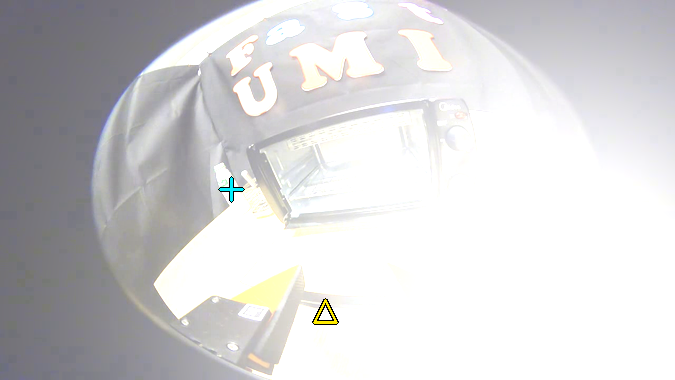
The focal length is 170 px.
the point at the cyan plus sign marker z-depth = 42.5 centimetres
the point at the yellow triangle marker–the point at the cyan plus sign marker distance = 44.2 centimetres
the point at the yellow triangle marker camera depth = 14.9 centimetres
